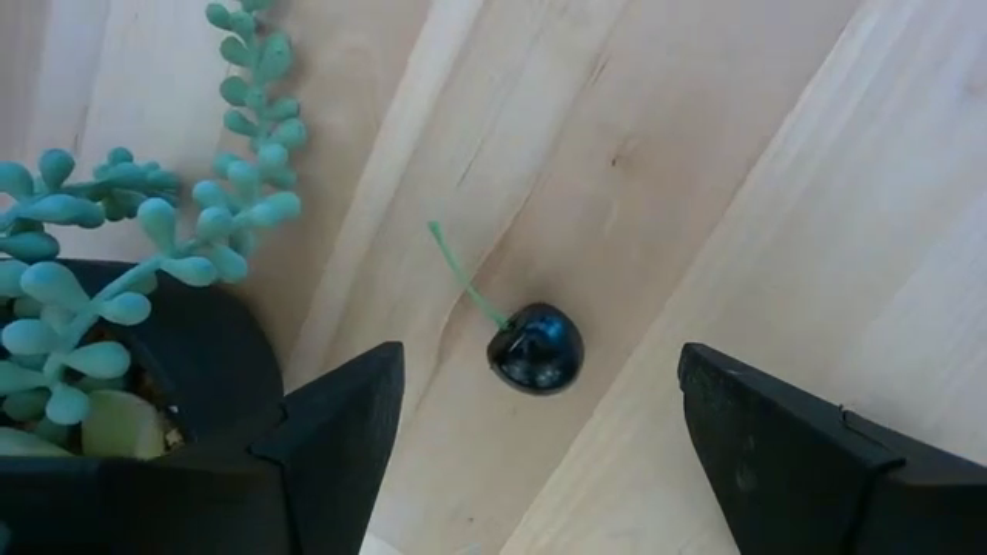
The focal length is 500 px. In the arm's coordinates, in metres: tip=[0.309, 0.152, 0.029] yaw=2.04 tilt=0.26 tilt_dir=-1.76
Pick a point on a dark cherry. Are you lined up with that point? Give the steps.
Dark cherry: pixel (535, 347)
Spot straight below the gripper: (552, 345)
Error right in the image ≈ -0.005 m
Error up in the image ≈ -0.001 m
Image right, in the arm's axes = (cos(yaw), sin(yaw)) = (cos(2.04), sin(2.04)) = (-0.452, 0.892)
Image up, in the arm's axes = (-sin(yaw), cos(yaw)) = (-0.892, -0.452)
Move = error right * image right + error up * image up = -0.005 * (-0.452, 0.892) + (-0.001) * (-0.892, -0.452) = (0.003, -0.004) m
Target = tip + move = (0.309, 0.152) + (0.003, -0.004) = (0.312, 0.148) m
Length of the move = sqrt(0.003^2 + (-0.004)^2) = 0.005 m
Lined up (within 0.02 m)? 0.005 < 0.02, so yes
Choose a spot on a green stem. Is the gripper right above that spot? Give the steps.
Green stem: pixel (491, 313)
Spot straight below the gripper: (552, 345)
Error right in the image ≈ -0.020 m
Error up in the image ≈ 0.003 m
Image right, in the arm's axes = (cos(yaw), sin(yaw)) = (cos(2.04), sin(2.04)) = (-0.452, 0.892)
Image up, in the arm's axes = (-sin(yaw), cos(yaw)) = (-0.892, -0.452)
Move = error right * image right + error up * image up = -0.020 * (-0.452, 0.892) + 0.003 * (-0.892, -0.452) = (0.006, -0.019) m
Target = tip + move = (0.309, 0.152) + (0.006, -0.019) = (0.315, 0.133) m
Length of the move = sqrt(0.006^2 + (-0.019)^2) = 0.01992 m
Lined up (within 0.02 m)? 0.01992 < 0.02, so yes
